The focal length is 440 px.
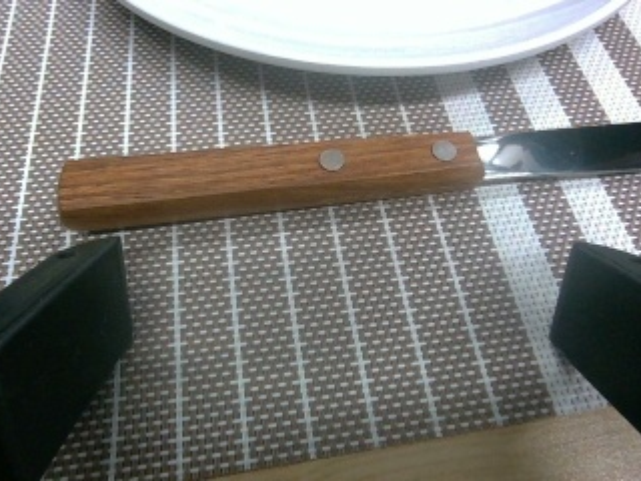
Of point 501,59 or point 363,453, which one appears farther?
point 501,59

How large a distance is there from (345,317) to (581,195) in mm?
70

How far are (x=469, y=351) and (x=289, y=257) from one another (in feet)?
0.146

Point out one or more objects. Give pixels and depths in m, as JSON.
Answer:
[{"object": "brown-and-white striped woven placemat", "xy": [277, 331], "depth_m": 0.094}]

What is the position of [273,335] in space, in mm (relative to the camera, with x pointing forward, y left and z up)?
(94, 10, -21)

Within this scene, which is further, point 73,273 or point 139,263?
point 139,263

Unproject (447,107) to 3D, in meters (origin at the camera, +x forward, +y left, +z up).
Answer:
(0.124, -0.036, 0.037)

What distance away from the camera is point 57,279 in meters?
0.065

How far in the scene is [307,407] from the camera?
0.088 metres

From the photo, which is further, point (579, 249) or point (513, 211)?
point (513, 211)

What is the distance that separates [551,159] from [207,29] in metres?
0.093

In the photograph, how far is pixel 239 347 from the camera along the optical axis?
3.63 inches

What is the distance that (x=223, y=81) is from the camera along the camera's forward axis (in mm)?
124

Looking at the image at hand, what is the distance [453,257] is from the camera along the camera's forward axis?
104mm

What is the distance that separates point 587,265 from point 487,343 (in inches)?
1.07

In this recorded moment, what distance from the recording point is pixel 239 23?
0.378 ft

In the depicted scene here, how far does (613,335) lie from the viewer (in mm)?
74

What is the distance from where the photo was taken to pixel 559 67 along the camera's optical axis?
133mm
